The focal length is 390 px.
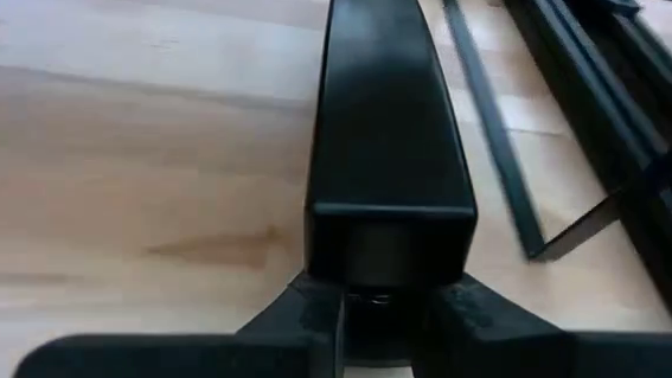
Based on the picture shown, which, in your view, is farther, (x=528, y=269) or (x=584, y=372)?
(x=528, y=269)

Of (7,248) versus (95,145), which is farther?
(95,145)

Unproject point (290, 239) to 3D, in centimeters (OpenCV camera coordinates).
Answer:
(-1.6, 1.8, 13.2)

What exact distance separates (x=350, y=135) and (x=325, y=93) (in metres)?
0.01

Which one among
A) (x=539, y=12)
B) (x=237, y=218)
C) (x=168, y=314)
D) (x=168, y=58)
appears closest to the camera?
(x=168, y=314)

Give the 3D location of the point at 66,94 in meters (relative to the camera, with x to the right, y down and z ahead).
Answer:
(-0.108, -0.038, 0.150)

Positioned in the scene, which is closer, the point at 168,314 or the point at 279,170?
the point at 168,314

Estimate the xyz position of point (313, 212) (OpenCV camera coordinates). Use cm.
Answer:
(-0.4, 0.4, 6.9)

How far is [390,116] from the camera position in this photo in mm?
87

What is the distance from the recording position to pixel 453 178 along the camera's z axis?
0.248 feet

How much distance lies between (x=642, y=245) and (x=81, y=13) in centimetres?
27.3

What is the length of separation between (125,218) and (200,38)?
10.5 centimetres

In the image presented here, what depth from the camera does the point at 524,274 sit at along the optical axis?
0.14 meters

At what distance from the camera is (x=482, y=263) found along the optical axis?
14.2 centimetres

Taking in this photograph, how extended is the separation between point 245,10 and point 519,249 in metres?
0.18

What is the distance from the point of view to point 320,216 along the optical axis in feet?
0.23

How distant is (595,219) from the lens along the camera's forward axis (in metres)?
0.12

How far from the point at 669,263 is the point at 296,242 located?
0.469ft

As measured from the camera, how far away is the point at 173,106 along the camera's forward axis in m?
0.16

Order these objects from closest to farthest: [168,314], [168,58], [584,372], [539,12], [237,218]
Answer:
[584,372], [168,314], [237,218], [168,58], [539,12]

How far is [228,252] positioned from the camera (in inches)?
4.92

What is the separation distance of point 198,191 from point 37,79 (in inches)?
3.40

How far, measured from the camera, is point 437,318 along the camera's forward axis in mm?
70
